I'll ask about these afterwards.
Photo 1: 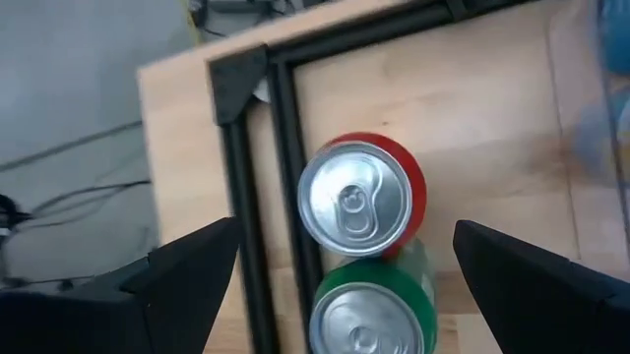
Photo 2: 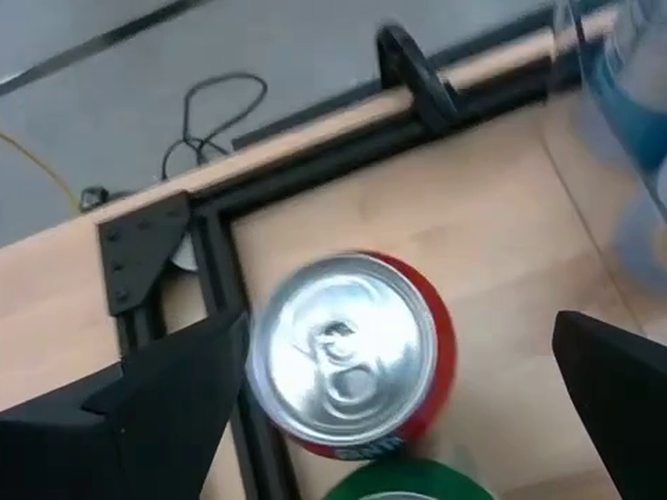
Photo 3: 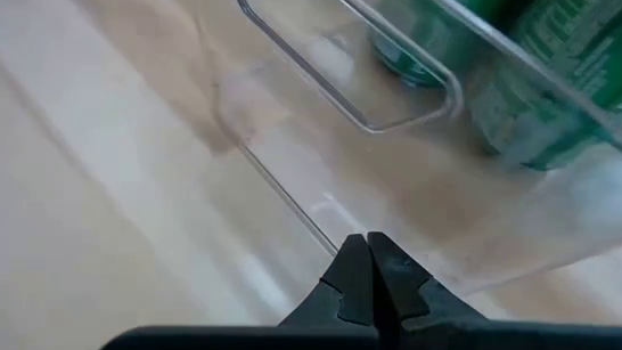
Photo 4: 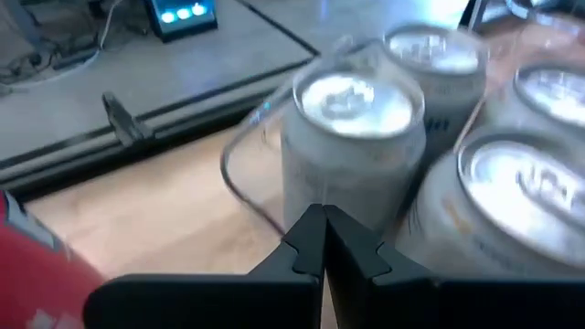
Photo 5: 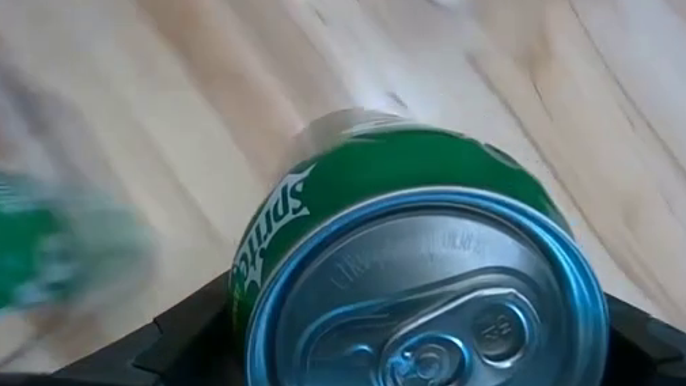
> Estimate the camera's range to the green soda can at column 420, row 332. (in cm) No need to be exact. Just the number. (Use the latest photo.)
7
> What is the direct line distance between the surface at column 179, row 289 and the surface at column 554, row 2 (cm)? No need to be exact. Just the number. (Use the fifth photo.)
31
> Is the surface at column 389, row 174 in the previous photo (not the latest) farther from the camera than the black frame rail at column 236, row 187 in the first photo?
no
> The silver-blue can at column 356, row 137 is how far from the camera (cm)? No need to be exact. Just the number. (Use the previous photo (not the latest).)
12
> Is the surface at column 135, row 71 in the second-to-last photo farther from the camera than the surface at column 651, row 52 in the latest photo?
yes
